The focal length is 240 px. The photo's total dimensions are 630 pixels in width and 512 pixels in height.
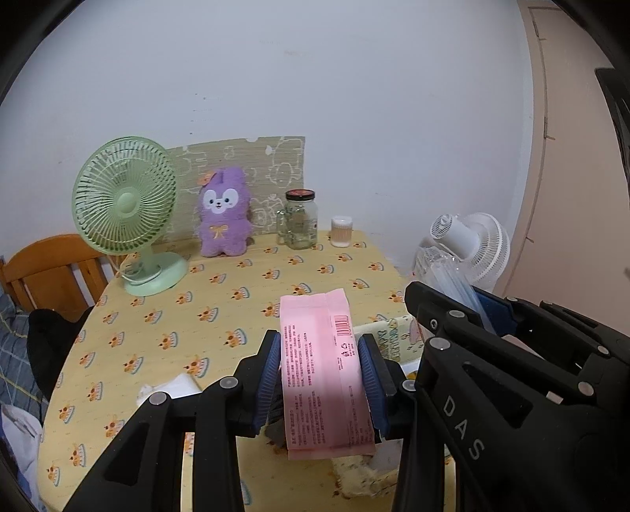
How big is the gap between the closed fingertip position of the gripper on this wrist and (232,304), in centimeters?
33.0

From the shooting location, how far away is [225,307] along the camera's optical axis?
41.2cm

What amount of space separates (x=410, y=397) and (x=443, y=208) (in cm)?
89.1

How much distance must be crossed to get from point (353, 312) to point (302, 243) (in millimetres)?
263

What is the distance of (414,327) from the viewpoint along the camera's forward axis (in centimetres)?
26.3

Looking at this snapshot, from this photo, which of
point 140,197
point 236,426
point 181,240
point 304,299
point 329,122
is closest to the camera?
point 236,426

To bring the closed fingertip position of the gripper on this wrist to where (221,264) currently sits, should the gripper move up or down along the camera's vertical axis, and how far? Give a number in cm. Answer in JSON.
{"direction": "up", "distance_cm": 5.9}

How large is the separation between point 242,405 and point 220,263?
52.2cm

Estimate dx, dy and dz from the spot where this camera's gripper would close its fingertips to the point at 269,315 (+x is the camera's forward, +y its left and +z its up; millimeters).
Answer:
(272, 81, -33)

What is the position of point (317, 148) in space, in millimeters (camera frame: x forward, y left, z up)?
(597, -1, 344)

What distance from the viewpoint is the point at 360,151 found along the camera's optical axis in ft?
2.046

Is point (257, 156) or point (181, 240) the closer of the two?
point (257, 156)

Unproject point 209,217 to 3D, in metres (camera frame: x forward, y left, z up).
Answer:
(0.531, 0.260, 0.140)

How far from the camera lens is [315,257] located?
22.79 inches

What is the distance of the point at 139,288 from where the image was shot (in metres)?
0.424

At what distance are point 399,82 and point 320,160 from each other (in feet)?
1.183

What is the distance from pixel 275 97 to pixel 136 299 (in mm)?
585

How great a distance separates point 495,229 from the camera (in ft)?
1.997

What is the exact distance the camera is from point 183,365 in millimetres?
297

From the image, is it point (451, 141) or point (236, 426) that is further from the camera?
point (451, 141)

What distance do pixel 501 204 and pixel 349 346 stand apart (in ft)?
3.780

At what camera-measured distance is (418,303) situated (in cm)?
12.1

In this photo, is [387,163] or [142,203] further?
[387,163]

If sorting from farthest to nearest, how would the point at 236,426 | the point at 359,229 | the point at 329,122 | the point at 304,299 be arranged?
the point at 359,229 > the point at 329,122 > the point at 304,299 > the point at 236,426

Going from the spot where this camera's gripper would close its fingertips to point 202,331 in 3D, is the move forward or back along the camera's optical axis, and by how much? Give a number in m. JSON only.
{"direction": "forward", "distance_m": 0.230}

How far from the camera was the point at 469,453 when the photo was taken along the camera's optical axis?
3.5 centimetres

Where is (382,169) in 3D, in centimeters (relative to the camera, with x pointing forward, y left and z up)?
(66.6, -19.8, 32.1)
